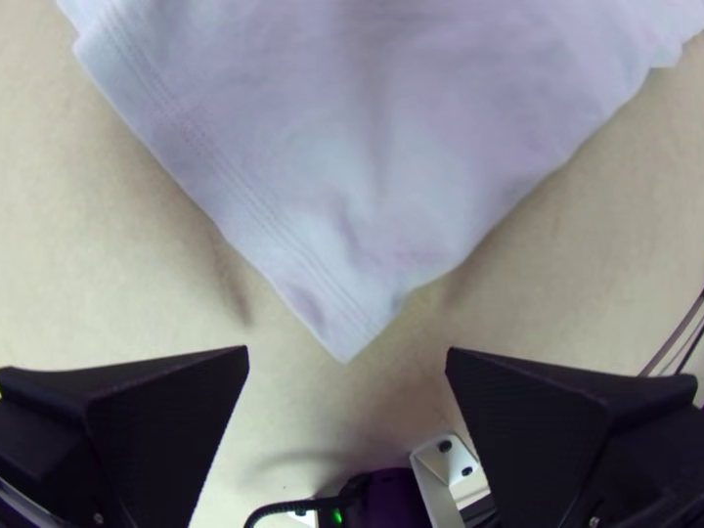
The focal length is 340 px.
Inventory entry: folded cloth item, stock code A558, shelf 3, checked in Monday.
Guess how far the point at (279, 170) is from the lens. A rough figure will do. 107 millimetres.
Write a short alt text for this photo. A pale lavender cloth with a stitched hem lies on a beige surface in front of two dark gripper fingers.
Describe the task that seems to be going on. A two-fingered gripper appears to be handling or about to grasp a piece of fabric.
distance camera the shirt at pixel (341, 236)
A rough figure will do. 118 millimetres.
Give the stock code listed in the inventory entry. A558
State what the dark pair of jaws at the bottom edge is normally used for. Gripping and holding objects
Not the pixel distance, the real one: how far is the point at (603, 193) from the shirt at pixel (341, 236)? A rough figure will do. 130 millimetres.
